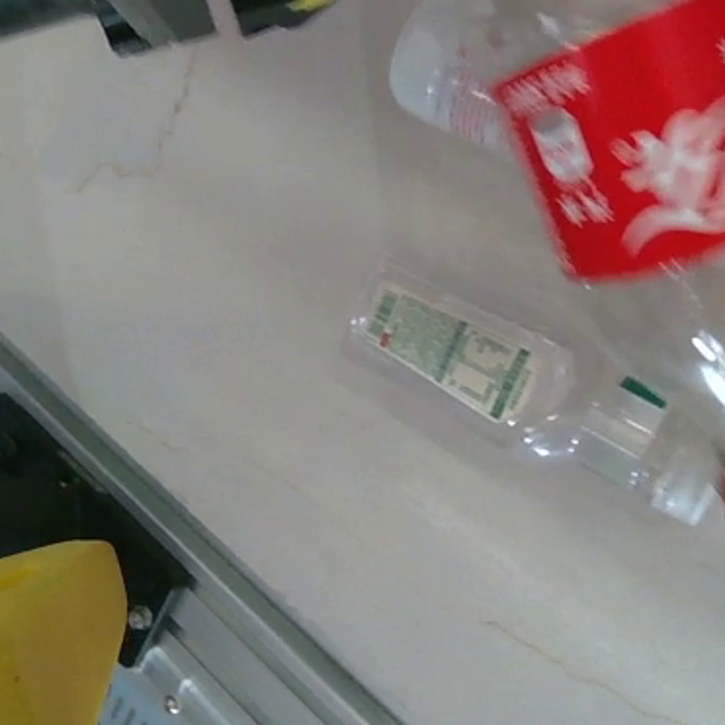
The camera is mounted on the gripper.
Q: Which piece, right or left, would the green-labelled bottle near (469, 352) land in if the picture were sliced top to bottom at a point between the red-labelled bottle near (675, 155) and the green-labelled bottle near (469, 352)?
A: left
Q: In a mirrored copy of the camera image, which side of the red-labelled bottle near (675, 155) would the green-labelled bottle near (469, 352) appear on: left or right?
A: right
